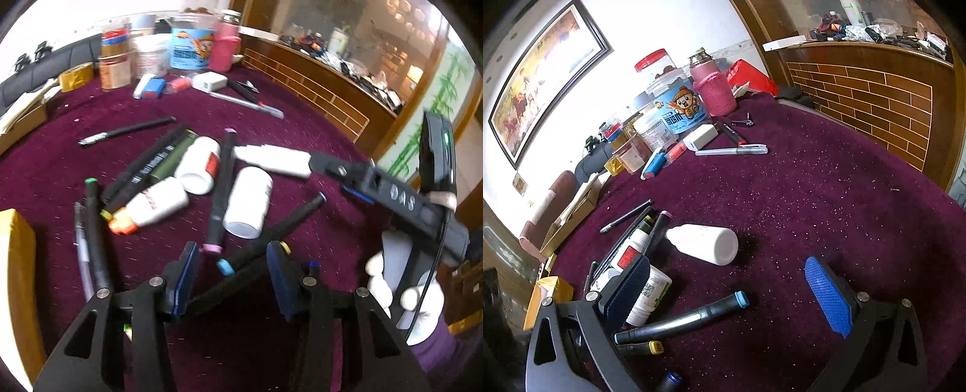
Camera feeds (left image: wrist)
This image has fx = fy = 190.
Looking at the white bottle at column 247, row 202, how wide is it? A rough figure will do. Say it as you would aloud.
four centimetres
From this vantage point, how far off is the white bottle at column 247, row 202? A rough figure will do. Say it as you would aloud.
sixteen centimetres
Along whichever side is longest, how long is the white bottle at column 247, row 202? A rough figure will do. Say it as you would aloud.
seven centimetres
